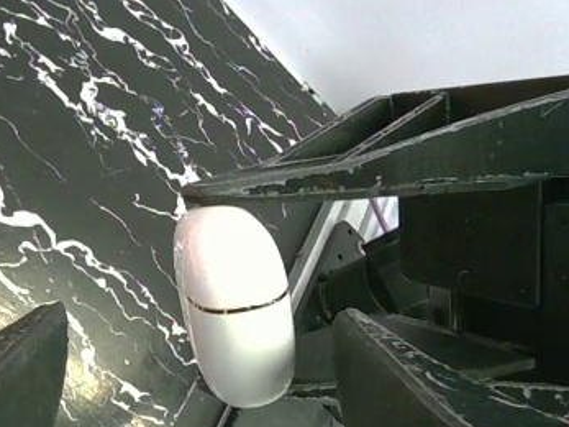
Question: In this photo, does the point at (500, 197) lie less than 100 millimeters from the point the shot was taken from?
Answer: Nope

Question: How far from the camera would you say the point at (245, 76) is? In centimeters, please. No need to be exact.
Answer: ~68 centimeters

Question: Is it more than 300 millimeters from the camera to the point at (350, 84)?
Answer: Yep

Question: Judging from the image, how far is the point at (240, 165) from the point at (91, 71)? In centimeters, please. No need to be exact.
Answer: ~16 centimeters

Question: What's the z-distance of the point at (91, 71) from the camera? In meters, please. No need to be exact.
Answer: ~0.53 meters

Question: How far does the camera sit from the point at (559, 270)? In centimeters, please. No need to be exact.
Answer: ~17 centimeters

